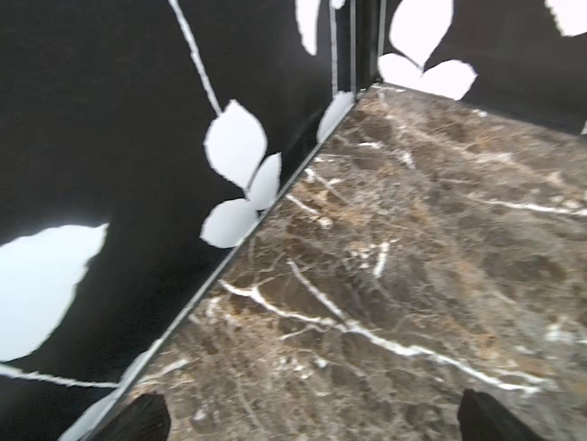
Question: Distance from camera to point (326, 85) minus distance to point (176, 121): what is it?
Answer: roughly 6.2 inches

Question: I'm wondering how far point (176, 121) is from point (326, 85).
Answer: roughly 9.1 inches

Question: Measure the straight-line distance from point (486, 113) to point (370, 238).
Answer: roughly 9.4 inches

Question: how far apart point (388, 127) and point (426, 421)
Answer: roughly 12.3 inches

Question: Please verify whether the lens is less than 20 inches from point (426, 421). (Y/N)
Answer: Y

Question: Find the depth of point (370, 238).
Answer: roughly 12.3 inches

